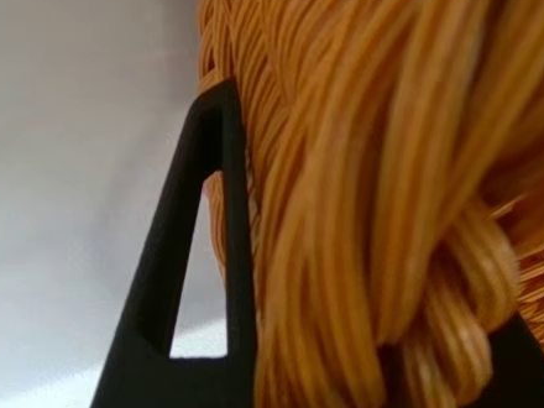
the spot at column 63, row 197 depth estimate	19.8 cm
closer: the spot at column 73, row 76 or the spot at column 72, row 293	The spot at column 73, row 76
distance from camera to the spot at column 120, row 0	16.7 cm
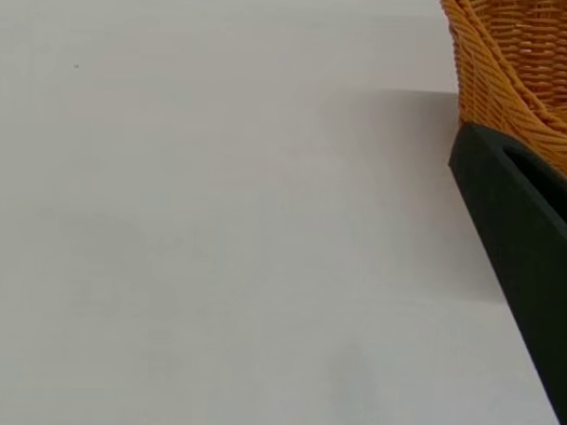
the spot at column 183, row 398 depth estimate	31.6 cm
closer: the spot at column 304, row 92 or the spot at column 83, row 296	The spot at column 83, row 296
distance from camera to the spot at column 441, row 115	54.3 cm
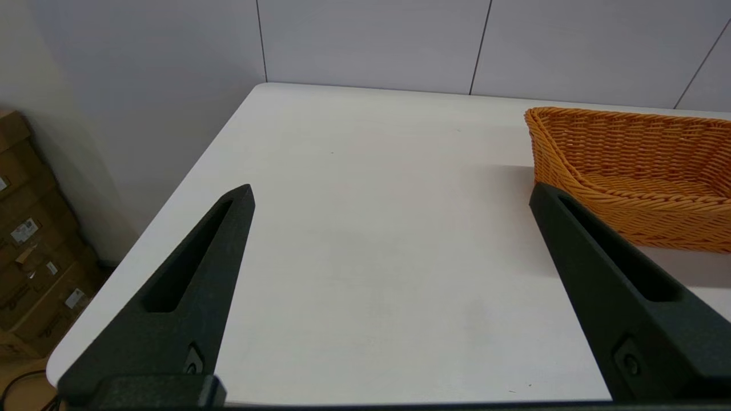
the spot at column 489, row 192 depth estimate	48.3 cm
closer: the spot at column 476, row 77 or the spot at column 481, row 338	The spot at column 481, row 338
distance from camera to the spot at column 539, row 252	40.2 cm
